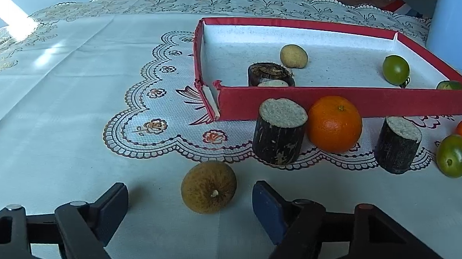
Q: If a horizontal line sweeps up the photo from its bottom edge, which would it touch first, the green tomato at (395,67) or the small brown round fruit at (210,185)?
A: The small brown round fruit.
Q: If you trim the photo inward from its right edge, which gets cut off first, the green tomato at (395,67) or the pale yellow fruit at (292,54)?
A: The green tomato.
Q: If I flick the green tomato at (395,67) sideways toward whichever left-or-right border of the image is closest, does it go left or right?
A: Right.
Q: If this photo were printed on clear film and viewed from the front, would the pale yellow fruit at (292,54) be on the left or right of the small brown round fruit at (210,185)?
A: Right.
